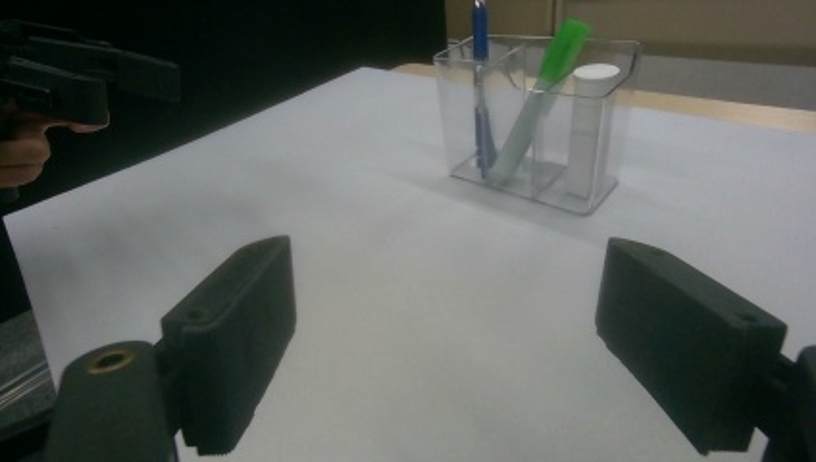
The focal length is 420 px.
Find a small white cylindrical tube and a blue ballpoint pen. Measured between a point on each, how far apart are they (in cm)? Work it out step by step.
Small white cylindrical tube: pixel (593, 76), depth ≈ 25.9 cm
Blue ballpoint pen: pixel (485, 149), depth ≈ 32.0 cm
Gap in the image plane ≈ 6.5 cm
Depth gap = 32.0 − 25.9 = 6.1 cm
Straight-line distance = √(gap in the image plane² + depth gap²) = √(6.5² + 6.1²) = 8.9 cm
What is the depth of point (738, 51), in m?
1.336
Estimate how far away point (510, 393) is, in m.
0.198
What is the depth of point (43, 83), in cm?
20.5
